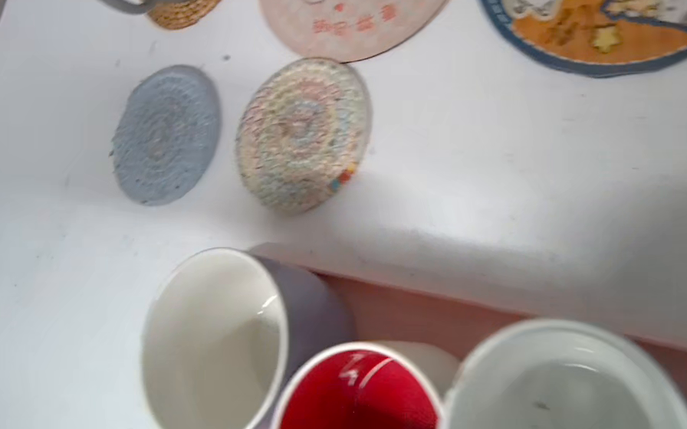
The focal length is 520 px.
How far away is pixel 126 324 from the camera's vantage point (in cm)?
40.8

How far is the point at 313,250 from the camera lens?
34.7 centimetres

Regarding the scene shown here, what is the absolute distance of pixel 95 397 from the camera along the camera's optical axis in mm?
406

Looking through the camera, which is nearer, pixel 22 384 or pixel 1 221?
pixel 22 384

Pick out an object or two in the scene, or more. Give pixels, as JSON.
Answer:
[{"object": "light blue mug", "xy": [543, 394]}]

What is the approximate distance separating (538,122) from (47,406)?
1.334ft

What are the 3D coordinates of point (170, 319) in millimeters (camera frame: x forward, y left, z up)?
(281, 87, -50)

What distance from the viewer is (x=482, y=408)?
18.9cm

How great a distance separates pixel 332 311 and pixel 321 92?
0.494 feet

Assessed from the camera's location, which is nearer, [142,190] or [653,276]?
[653,276]

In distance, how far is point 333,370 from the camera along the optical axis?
0.244 metres

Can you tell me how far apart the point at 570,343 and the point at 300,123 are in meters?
0.242

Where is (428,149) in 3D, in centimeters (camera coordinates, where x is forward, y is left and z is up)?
(32.3, -5.6, 3.9)

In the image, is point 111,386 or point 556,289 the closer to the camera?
point 556,289

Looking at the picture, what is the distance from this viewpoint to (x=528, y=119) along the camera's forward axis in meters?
0.297

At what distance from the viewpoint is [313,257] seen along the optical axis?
346 millimetres

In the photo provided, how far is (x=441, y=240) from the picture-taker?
0.307 meters

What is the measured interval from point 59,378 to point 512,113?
38.2 cm
